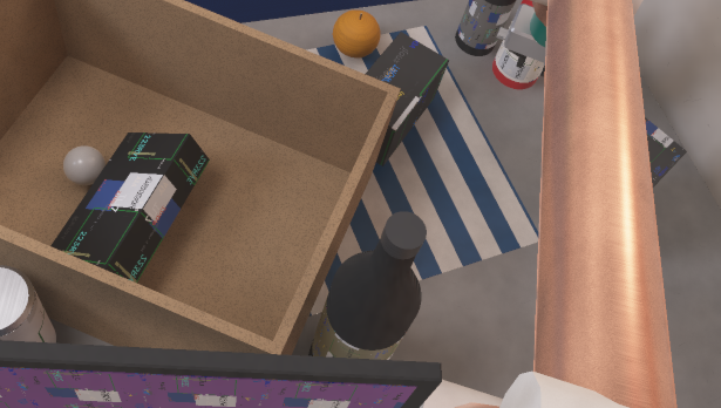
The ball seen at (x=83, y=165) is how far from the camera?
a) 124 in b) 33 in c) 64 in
b)
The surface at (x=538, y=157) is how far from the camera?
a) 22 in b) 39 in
b)
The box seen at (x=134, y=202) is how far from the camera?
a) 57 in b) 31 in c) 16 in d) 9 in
b)
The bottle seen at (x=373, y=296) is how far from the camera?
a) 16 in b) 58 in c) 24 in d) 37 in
c)
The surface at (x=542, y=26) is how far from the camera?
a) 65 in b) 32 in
b)
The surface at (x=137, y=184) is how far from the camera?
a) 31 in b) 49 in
a)
